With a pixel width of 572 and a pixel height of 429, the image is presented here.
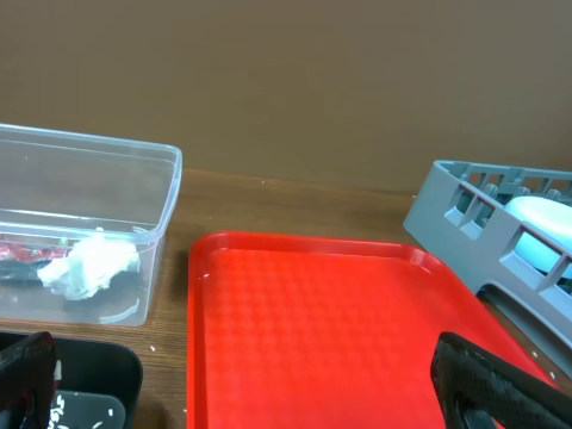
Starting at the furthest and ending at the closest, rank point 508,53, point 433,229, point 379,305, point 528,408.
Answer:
point 508,53 > point 433,229 > point 379,305 > point 528,408

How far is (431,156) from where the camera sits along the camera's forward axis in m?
0.661

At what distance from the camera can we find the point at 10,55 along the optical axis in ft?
1.595

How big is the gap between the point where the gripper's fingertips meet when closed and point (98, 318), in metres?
0.253

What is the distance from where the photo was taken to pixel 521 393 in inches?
2.76

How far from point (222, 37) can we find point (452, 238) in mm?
396

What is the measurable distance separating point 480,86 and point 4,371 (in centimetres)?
68.4

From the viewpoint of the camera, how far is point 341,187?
65.4cm

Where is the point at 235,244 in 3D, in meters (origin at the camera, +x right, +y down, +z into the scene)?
(-0.057, 0.034, 0.428)

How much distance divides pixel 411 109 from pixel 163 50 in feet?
1.239

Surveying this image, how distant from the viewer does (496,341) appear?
0.381 meters

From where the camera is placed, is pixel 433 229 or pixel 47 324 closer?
pixel 47 324

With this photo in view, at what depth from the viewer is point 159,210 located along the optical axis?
428mm

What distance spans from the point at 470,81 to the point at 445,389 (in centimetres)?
61.5

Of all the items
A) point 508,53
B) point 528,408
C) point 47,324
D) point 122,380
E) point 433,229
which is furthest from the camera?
point 508,53

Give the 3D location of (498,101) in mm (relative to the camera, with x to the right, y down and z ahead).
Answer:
(328, -175, 632)

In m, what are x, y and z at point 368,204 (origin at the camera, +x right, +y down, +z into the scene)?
(0.127, -0.016, 0.618)

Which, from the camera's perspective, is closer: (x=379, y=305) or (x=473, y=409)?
(x=473, y=409)

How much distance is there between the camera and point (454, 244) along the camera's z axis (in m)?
0.487

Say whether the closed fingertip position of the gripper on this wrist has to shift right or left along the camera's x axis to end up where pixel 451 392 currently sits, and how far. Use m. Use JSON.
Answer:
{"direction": "right", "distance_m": 0.048}

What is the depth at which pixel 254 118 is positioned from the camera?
22.94 inches

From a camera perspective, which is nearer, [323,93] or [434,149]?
[323,93]

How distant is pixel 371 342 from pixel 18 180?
396 millimetres

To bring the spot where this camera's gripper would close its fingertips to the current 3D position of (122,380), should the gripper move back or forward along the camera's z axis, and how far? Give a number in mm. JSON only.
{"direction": "forward", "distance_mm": 145}

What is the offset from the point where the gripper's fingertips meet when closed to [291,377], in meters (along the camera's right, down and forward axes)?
(0.014, 0.090, 0.202)

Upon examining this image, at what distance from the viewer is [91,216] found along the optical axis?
0.422 m

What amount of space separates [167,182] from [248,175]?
21.7 centimetres
